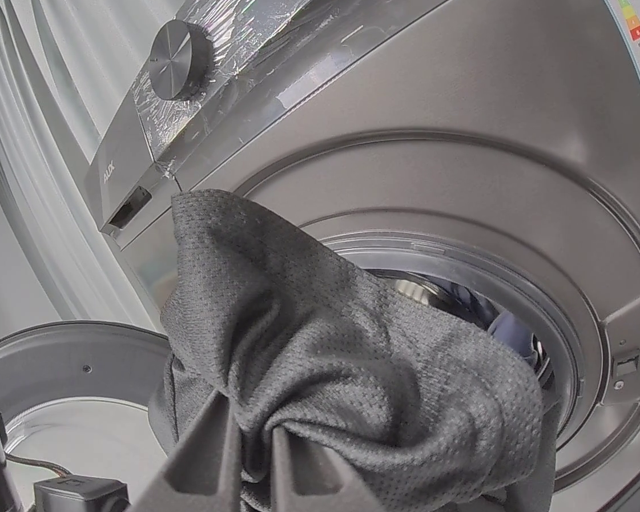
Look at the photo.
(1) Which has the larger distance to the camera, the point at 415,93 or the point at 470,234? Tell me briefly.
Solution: That's the point at 470,234.
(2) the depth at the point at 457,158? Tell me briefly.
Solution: Close to 15.2 cm.
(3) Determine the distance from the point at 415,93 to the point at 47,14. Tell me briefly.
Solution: Just about 182.2 cm.
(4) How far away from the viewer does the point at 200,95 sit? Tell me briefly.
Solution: Roughly 17.4 cm from the viewpoint.
